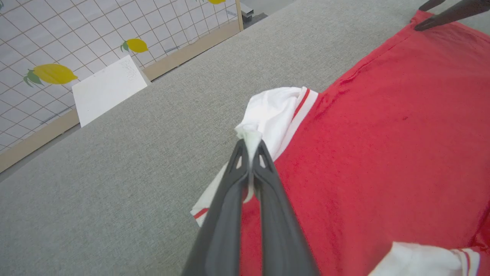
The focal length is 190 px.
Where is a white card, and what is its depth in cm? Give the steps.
Pixel: (109, 87)
Edge pixels: (76, 107), (138, 68)
Span in the image = √((138 - 76)² + (107 - 68)²) = 73 px
Physical span ≈ 22.3 cm
Depth = focal length · physical span / span in the image = 190 · 22.3 / 73 = 58.0 cm
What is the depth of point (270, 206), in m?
0.069
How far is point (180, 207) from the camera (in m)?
0.169
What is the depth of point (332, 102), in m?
0.200
